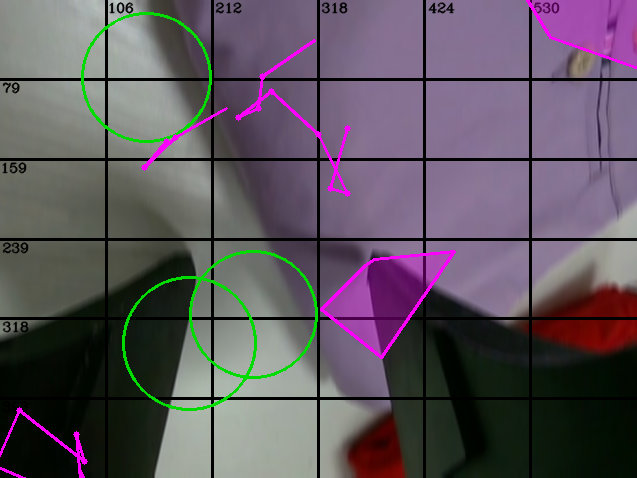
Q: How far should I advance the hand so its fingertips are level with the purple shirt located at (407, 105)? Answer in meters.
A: 0.036
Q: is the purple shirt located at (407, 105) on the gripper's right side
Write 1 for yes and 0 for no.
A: 1
